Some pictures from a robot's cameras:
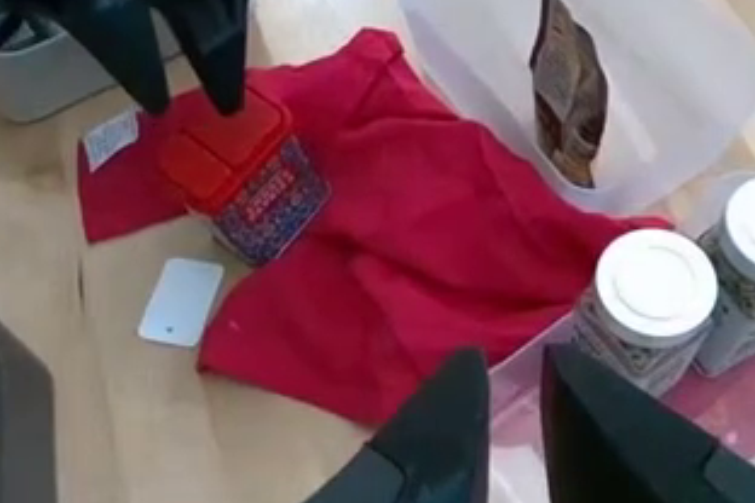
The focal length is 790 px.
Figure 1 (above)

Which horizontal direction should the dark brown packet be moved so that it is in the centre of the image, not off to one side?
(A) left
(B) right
(A) left
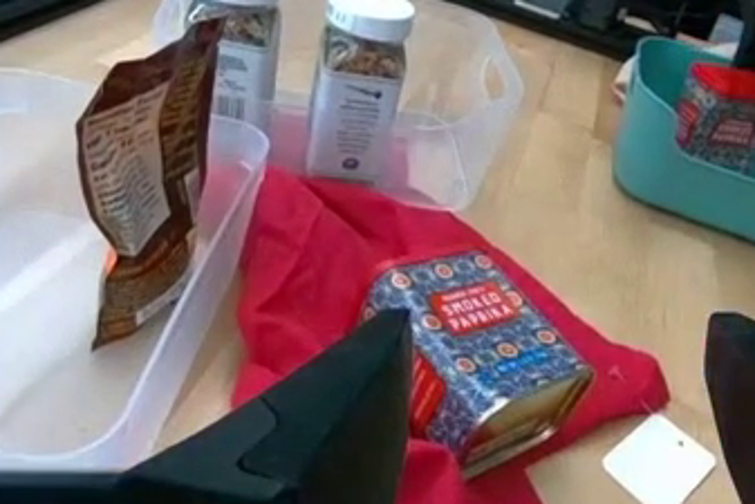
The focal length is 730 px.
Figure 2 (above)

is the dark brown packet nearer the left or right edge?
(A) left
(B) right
(A) left
